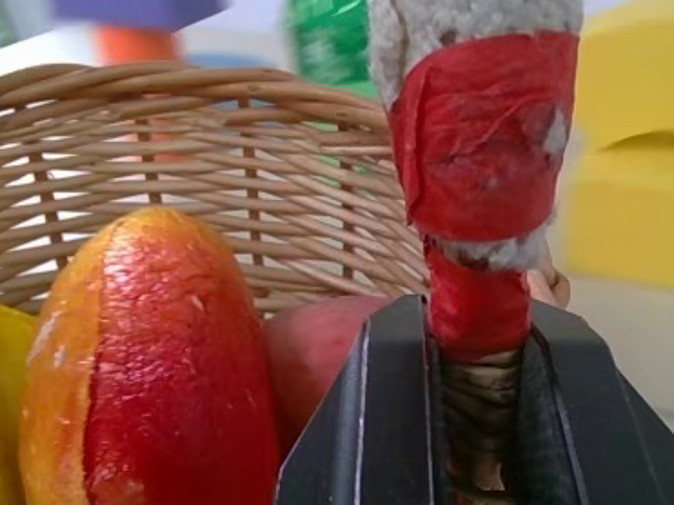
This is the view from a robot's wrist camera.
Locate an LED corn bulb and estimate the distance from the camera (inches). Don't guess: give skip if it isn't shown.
skip
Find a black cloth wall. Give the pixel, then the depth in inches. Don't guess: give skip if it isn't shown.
skip
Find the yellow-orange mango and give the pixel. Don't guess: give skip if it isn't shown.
(142, 395)
